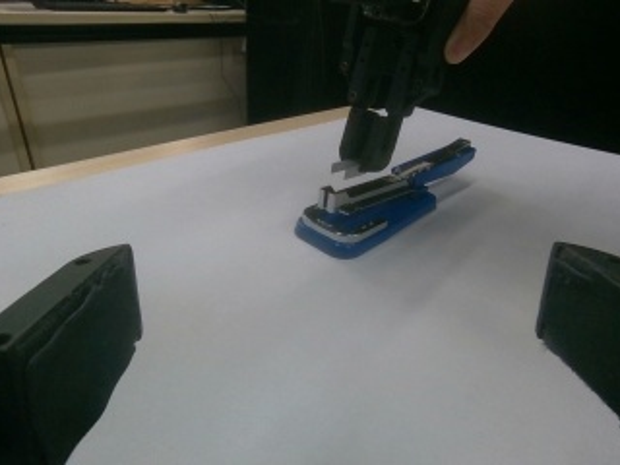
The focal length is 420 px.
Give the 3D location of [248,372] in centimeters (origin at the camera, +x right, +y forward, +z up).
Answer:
(-3.0, 20.1, -6.8)

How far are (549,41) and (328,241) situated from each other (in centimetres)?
77.7

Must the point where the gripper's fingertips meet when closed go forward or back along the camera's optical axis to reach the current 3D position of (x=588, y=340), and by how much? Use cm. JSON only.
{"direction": "back", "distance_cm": 3.1}

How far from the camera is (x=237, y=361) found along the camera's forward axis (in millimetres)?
206

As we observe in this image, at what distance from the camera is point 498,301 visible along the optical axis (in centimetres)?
26.6

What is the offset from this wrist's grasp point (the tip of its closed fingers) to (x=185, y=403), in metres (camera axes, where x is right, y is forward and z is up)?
(-0.061, 0.070, -0.069)

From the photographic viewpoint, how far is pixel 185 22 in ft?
3.896

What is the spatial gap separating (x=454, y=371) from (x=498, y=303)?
0.073 m

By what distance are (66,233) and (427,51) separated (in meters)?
0.268

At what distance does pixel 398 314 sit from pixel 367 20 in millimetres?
182

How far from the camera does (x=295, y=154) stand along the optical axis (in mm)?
470

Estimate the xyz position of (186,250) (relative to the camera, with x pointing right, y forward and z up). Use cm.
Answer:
(-8.5, 28.6, -1.3)

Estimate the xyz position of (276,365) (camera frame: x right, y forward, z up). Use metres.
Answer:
(-0.017, 0.206, -0.065)

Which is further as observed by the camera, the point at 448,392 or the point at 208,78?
the point at 208,78

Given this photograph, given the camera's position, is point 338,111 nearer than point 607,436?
No

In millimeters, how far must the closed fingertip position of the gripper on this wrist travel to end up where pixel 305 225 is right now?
199

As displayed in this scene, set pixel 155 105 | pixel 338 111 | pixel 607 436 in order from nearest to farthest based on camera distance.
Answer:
pixel 607 436
pixel 338 111
pixel 155 105

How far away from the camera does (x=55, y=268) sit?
0.256 m

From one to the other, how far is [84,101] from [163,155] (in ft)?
3.789

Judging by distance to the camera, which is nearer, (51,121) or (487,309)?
(487,309)

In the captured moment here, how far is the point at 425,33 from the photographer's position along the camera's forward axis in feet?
0.812

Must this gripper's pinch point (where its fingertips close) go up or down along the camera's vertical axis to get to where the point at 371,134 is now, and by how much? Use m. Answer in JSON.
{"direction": "up", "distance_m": 0.073}

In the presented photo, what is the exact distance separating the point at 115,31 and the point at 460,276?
1.121 meters

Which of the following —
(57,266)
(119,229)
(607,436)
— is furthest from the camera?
(119,229)

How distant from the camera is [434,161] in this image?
0.384 metres

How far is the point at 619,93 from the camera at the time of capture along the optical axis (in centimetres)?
77.3

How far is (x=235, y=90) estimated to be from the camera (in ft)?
5.798
